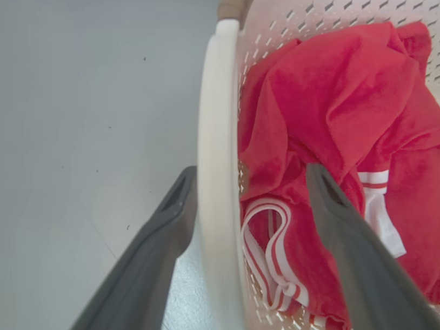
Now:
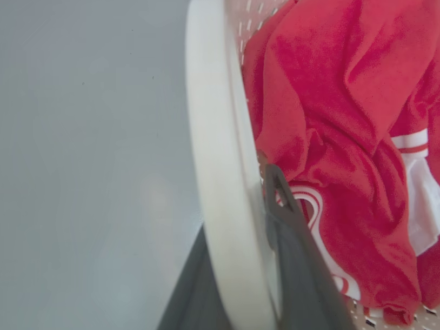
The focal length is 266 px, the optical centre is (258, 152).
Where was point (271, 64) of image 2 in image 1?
moved
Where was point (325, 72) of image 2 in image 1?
moved
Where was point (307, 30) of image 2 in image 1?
moved
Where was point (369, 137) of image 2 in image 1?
moved
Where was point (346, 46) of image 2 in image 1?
moved
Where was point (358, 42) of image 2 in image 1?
moved
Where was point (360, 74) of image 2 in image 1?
moved
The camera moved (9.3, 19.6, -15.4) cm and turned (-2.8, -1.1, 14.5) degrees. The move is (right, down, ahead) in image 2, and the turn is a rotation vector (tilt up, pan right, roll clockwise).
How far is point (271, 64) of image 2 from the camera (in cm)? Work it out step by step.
In image 1: it moved, so can't triangulate
Depth by eye ≈ 13.4 cm
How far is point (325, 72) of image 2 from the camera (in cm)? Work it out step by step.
In image 1: it moved, so can't triangulate
Depth by eye ≈ 13.8 cm
